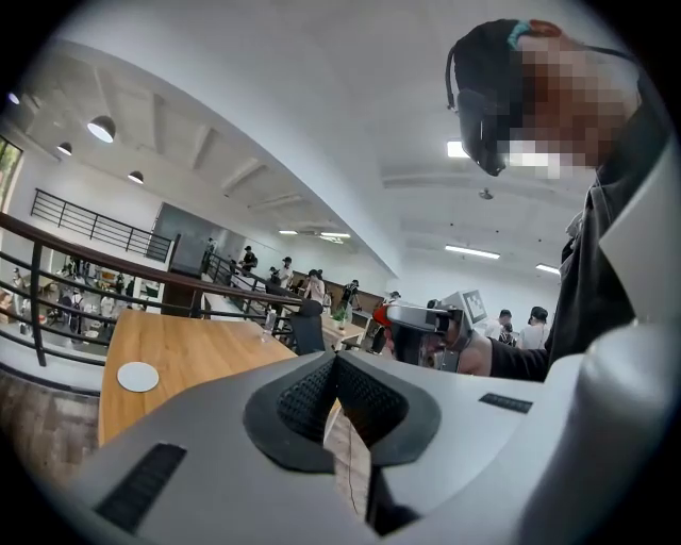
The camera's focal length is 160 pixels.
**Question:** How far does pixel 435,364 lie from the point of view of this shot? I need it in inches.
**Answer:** 8 in

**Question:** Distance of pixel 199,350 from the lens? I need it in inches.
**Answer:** 22 in

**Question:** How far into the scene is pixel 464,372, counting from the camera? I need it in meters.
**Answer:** 0.21 m

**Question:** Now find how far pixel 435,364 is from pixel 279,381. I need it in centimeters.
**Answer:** 25 cm

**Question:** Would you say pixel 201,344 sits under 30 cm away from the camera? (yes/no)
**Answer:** No

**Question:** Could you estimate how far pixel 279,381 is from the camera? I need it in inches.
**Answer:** 3 in

